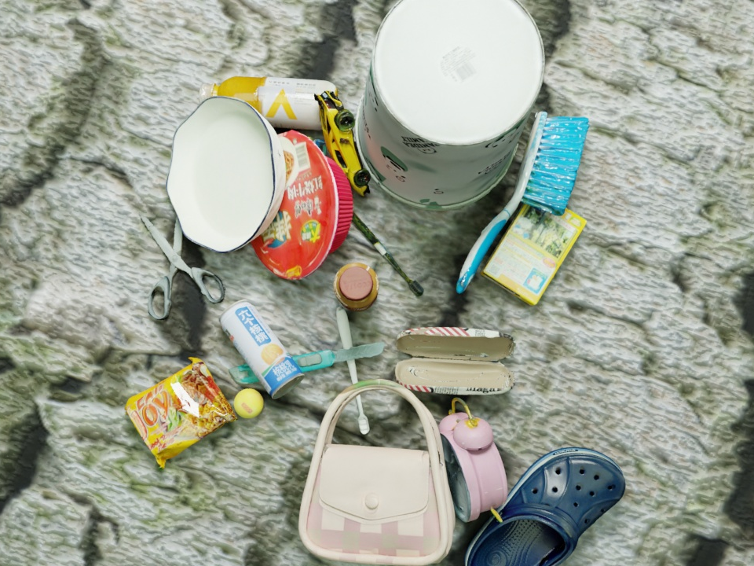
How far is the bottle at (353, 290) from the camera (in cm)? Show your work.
Edge pixels: (355, 262), (355, 311)
Physical size across the line of sight ≈ 6.3 cm
Size in pixels = 311 - 262 = 49 px
Focal length ≈ 720 px
Distance from the camera = focal length × physical size / size in pixels = 720 × 6.3 / 49 = 92.6 cm
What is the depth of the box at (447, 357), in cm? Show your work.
Edge pixels: (394, 374), (513, 377)
Physical size across the line of sight ≈ 16.0 cm
Size in pixels = √((513 - 394)² + (377 - 374)²) = 119 px
Distance from the camera = focal length × physical size / size in pixels = 720 × 16.0 / 119 = 96.8 cm
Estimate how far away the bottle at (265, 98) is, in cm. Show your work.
Edge pixels: (203, 85), (335, 94)
Physical size across the line of sight ≈ 18.4 cm
Size in pixels = √((335 - 203)² + (94 - 85)²) = 132 px
Distance from the camera = focal length × physical size / size in pixels = 720 × 18.4 / 132 = 100.4 cm
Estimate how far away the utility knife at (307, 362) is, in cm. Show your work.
Edge pixels: (232, 378), (383, 350)
Physical size across the line of sight ≈ 21.3 cm
Size in pixels = √((383 - 232)² + (378 - 350)²) = 154 px
Distance from the camera = focal length × physical size / size in pixels = 720 × 21.3 / 154 = 99.6 cm
